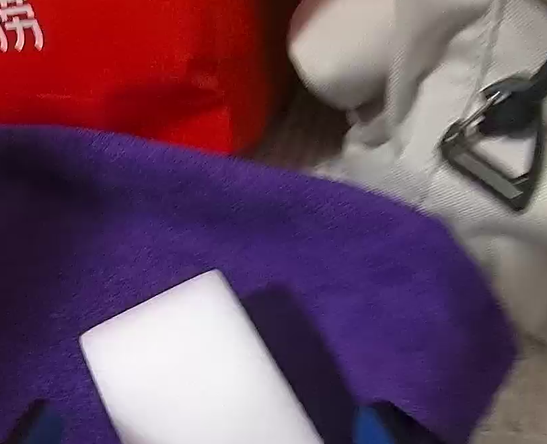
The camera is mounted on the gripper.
Does the spot at (406, 397) lie farther from the camera than the spot at (206, 187)?
=> no
Which one is less deep in the scene, the spot at (156, 371) or the spot at (386, 160)? Reply in plain English.
=> The spot at (156, 371), it seems.
If you stretched a string from the spot at (313, 271) straight to the spot at (406, 397), how long would it be? Roughly is fine. Reply in plain English.
=> About 54 mm.
how far is the spot at (386, 160) from the spot at (62, 75) in real life
Roughly is fine. Reply in plain English.
=> It's about 125 mm.
How far is the spot at (309, 23) from me, looking through this camera? Roughly is fine. Reply in plain English.
=> 137 mm.
Tell me the distance between the spot at (206, 187) and the spot at (156, 371). Roughly is fine. Reply in plain English.
=> Roughly 68 mm in a straight line.
Estimate how far from the lens the spot at (62, 75) is. Roughly is fine. Reply in plain English.
=> Close to 140 mm.
What's the camera depth reading for the spot at (313, 271)? Roughly is fine. Reply in plain English.
=> 142 mm.
